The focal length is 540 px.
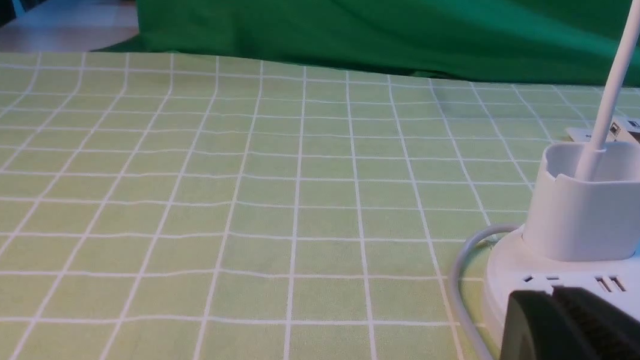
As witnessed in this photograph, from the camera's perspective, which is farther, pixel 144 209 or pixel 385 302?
pixel 144 209

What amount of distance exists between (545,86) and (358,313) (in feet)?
1.235

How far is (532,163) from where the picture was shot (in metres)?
0.444

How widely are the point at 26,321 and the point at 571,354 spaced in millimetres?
310

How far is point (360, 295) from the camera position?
1.071 feet

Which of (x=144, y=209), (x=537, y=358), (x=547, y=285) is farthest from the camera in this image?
(x=144, y=209)

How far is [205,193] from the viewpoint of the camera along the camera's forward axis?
1.365 ft

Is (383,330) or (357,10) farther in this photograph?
(357,10)

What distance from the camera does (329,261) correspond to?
13.81 inches

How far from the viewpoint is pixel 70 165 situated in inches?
17.79

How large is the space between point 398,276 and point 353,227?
0.173 feet

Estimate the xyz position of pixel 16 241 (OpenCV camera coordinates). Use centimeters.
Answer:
(-20.3, 4.1, 37.4)

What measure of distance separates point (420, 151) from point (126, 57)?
14.84 inches

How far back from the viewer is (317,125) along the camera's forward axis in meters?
0.503

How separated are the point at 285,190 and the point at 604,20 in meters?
0.395

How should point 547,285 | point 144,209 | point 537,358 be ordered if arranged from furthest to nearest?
point 144,209, point 547,285, point 537,358

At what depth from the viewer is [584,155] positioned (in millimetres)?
288

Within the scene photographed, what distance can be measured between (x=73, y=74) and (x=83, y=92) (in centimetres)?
5.3

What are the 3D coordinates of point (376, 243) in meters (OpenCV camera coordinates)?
(0.038, 0.043, 0.365)

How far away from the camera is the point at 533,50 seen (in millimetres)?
564

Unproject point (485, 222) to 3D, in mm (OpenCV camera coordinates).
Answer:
(117, 30, 380)

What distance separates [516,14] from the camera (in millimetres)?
558

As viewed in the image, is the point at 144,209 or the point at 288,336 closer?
the point at 288,336
